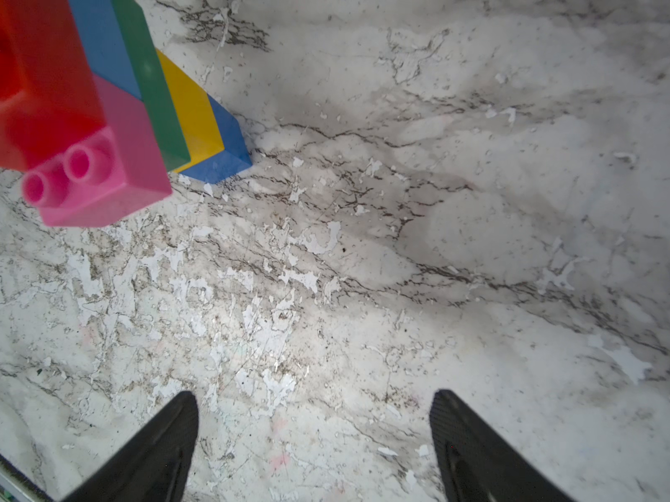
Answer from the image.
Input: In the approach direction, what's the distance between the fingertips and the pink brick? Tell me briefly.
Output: 0.8 centimeters more.
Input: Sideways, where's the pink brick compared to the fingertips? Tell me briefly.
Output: Around 5.2 centimeters left.
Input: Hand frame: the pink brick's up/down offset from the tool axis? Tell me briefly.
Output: Around 7.1 centimeters up, I think.
